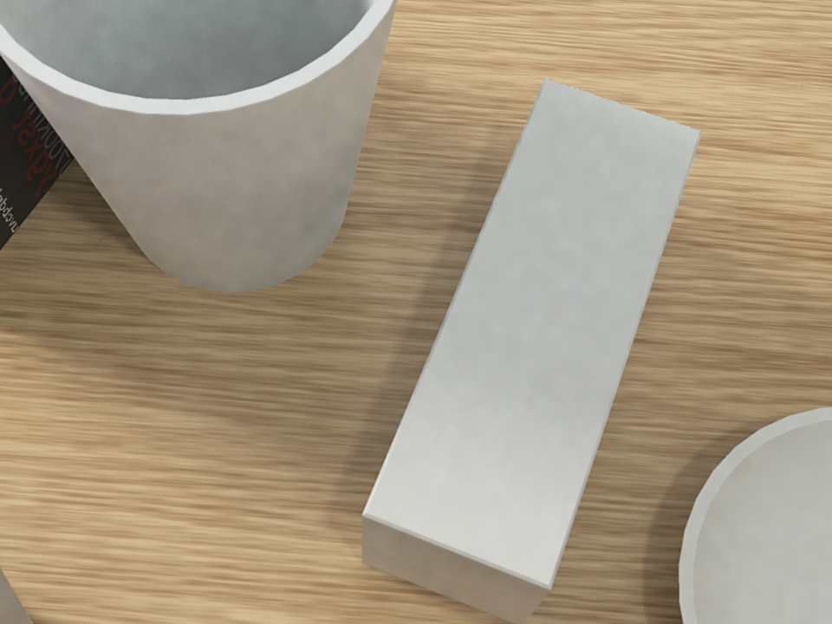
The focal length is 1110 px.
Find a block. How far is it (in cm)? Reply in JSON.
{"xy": [529, 356], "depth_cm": 22.9}
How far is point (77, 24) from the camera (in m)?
0.247
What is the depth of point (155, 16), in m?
0.267
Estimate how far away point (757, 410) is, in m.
0.273
